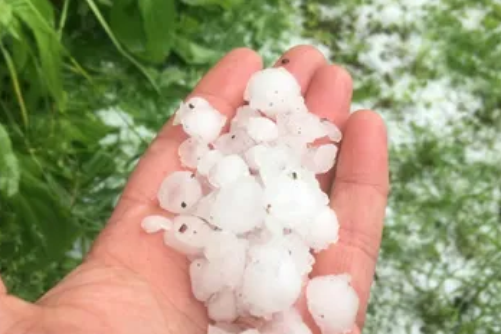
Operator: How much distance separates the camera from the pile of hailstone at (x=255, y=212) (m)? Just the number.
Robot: 0.462
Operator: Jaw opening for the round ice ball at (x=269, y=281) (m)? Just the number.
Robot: 0.023
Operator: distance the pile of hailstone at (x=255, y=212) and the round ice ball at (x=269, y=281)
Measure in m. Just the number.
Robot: 0.037
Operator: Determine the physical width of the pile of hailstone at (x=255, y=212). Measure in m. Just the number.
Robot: 0.077
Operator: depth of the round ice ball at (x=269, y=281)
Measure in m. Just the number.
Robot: 0.435
